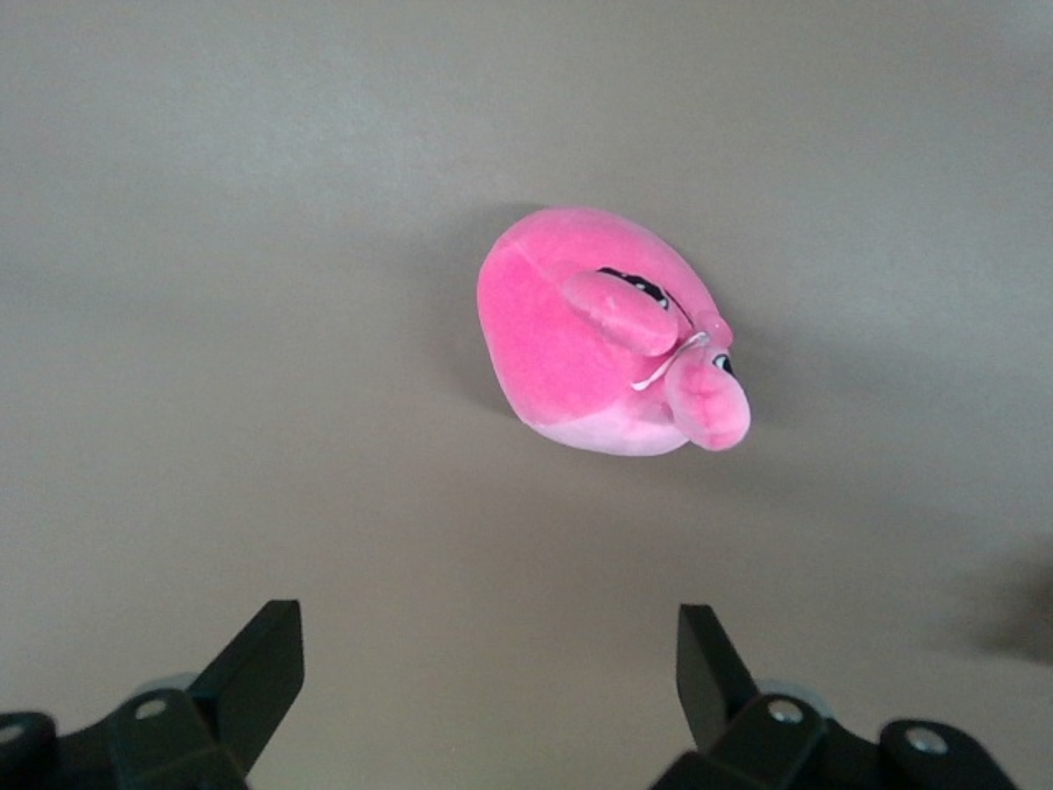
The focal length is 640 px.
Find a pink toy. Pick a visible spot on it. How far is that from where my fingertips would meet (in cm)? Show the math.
Where the fingertips would meet: pixel (491, 643), depth ≈ 16.4 cm
Pink toy: pixel (609, 338), depth ≈ 31.3 cm
Ahead = object depth − fingertip depth = 31.3 − 16.4 = 14.9 cm
Right of the fingertips ≈ 4.9 cm
Down from the fingertips ≈ -9.3 cm
Total distance = √(ahead² + right² + down²) = √(14.9² + 4.9² + (-9.3)²) = 18.2 cm
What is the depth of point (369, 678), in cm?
58.7
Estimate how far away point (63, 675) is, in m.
0.60
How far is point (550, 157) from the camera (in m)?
0.47
